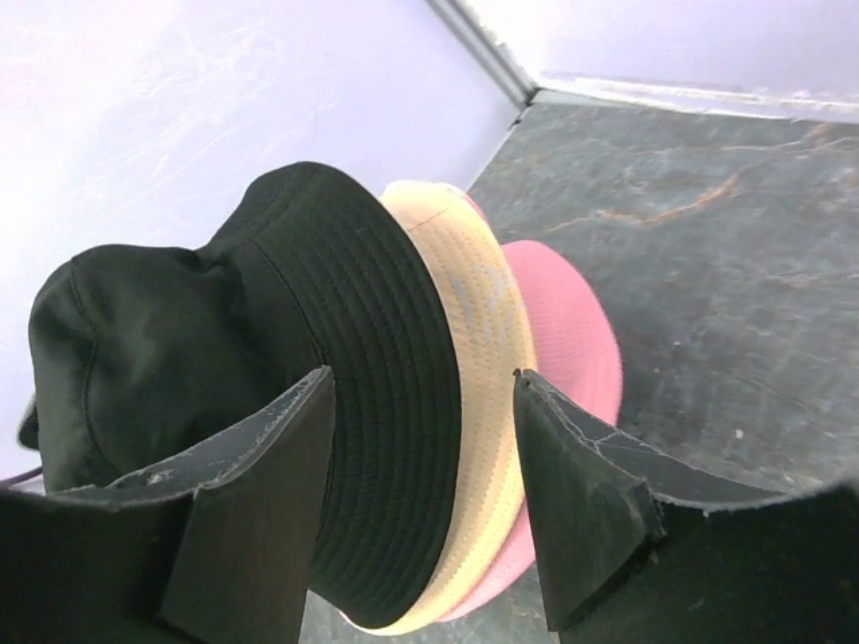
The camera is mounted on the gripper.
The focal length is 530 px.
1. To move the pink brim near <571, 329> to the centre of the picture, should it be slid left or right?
left
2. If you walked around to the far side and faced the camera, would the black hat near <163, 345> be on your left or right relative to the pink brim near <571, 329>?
right
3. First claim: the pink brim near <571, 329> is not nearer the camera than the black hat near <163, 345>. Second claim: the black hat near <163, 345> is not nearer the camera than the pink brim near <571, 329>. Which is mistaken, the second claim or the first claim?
the second claim
